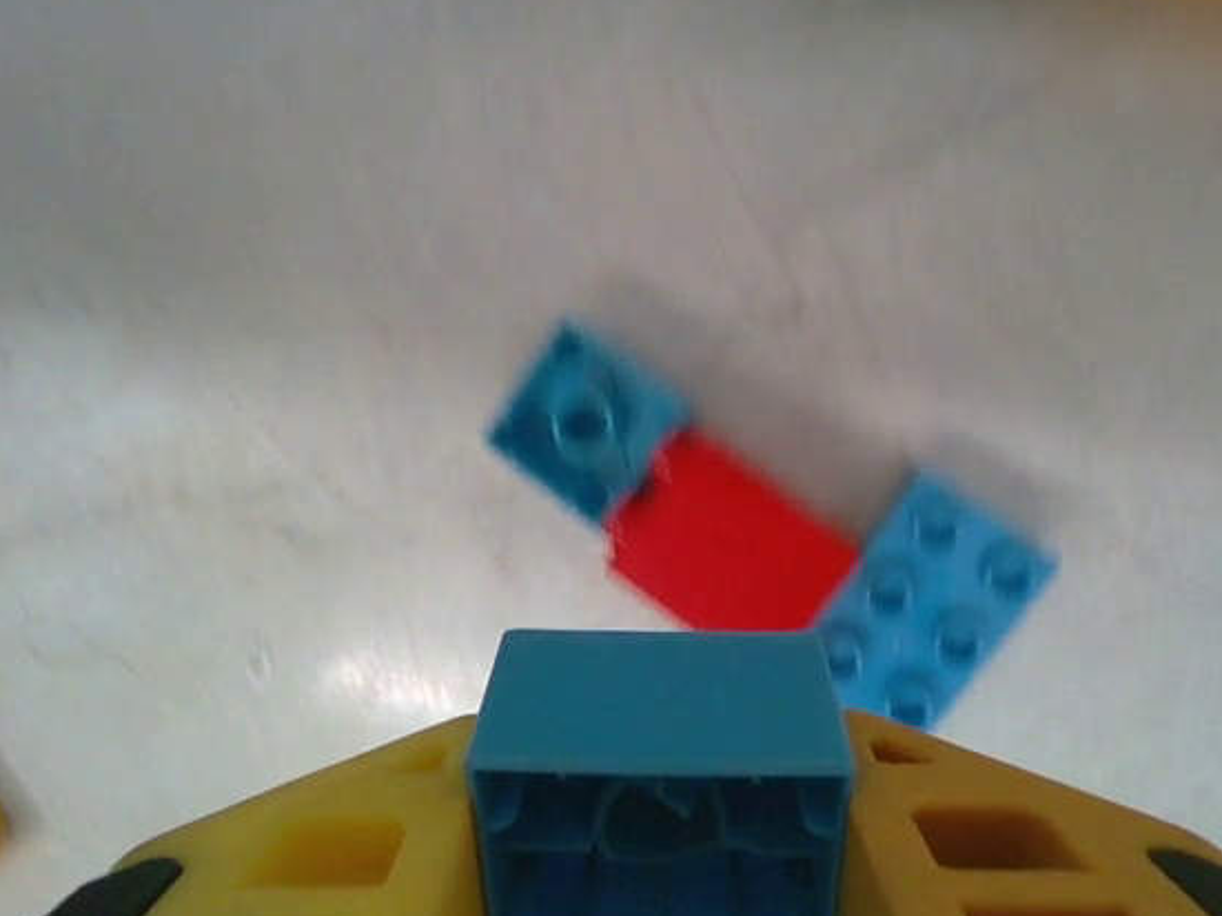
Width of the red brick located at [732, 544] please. 0.041 m.
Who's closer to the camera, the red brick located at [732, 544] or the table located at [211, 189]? The red brick.
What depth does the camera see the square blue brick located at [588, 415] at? 0.179 m.
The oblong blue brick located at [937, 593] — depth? 0.169 m.
